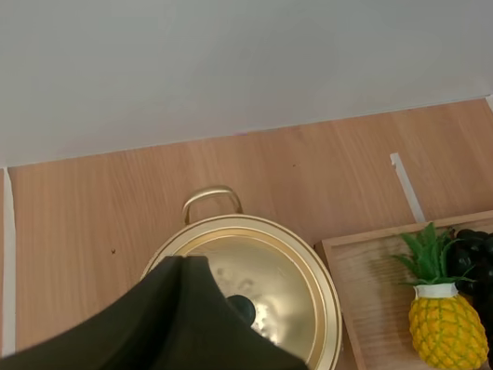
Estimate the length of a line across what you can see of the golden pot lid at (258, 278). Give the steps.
True span ~ 15.6 cm
Endpoints: (184, 229), (340, 331)
Apparent span = sqrt((340 - 184)**2 + (331 - 229)**2) = 186 px
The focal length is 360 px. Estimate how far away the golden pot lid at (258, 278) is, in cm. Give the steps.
Distance = focal length * true span / apparent span = 360 * 15.6 / 186 = 30.2 cm
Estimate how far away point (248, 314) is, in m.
0.27
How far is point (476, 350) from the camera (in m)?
0.30
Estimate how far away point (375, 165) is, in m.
0.44
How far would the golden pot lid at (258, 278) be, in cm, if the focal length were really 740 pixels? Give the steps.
Distance = focal length * true span / apparent span = 740 * 15.6 / 186 = 62.1 cm
